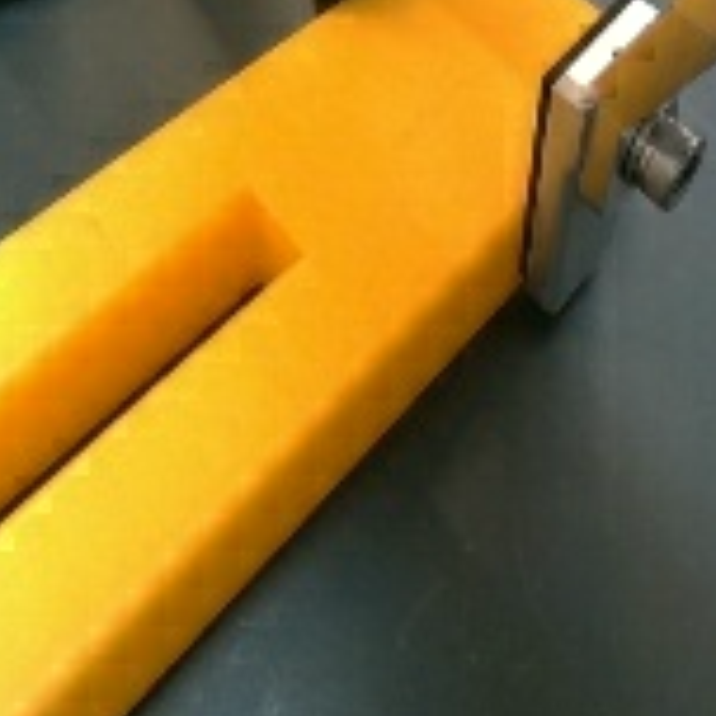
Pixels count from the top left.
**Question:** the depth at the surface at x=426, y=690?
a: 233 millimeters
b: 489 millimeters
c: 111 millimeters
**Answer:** c

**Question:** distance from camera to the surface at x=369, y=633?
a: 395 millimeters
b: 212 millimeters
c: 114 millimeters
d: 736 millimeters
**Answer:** c

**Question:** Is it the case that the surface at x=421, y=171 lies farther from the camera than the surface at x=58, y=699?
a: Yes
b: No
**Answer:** a

